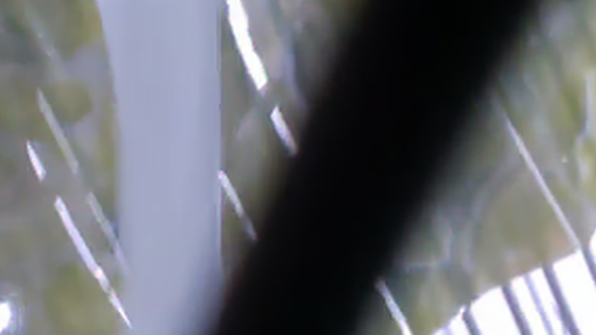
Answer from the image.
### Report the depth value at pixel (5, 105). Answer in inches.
19.8 in, roughly.

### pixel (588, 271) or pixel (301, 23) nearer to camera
Pixel (301, 23) is nearer.

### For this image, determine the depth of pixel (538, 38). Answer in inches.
About 27.0 in from the camera.

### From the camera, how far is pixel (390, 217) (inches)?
24.8 in.

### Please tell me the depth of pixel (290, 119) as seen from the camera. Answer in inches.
Pixel (290, 119) sits about 23.3 in away.

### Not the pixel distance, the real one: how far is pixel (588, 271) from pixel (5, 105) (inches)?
Roughly 17.5 in in a straight line.

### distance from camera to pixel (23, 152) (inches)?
Estimated at 20.0 in.

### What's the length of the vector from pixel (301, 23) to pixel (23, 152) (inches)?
Best guess: 7.7 in.

